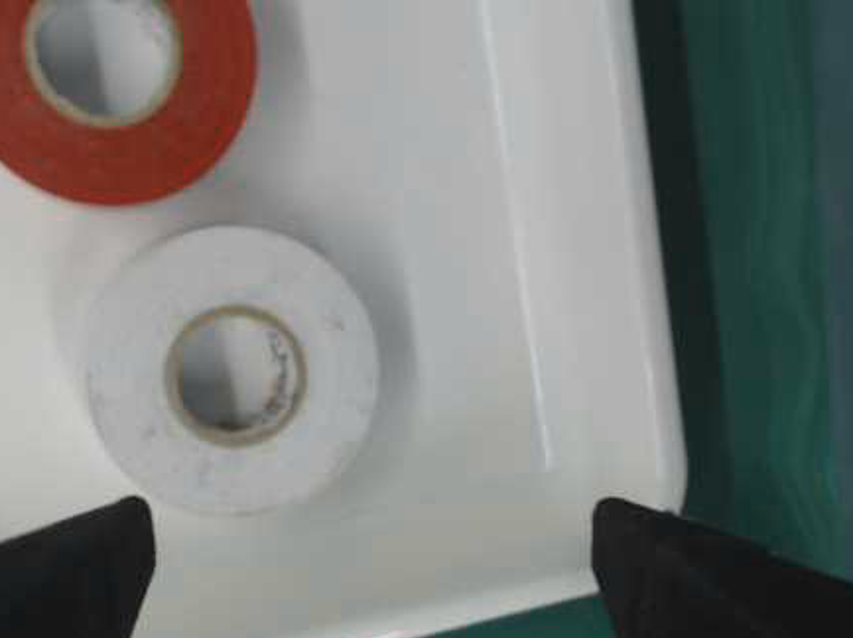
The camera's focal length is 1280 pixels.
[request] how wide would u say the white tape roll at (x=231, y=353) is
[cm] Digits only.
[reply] 7.4
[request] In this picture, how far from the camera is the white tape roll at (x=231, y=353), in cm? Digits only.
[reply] 33.2
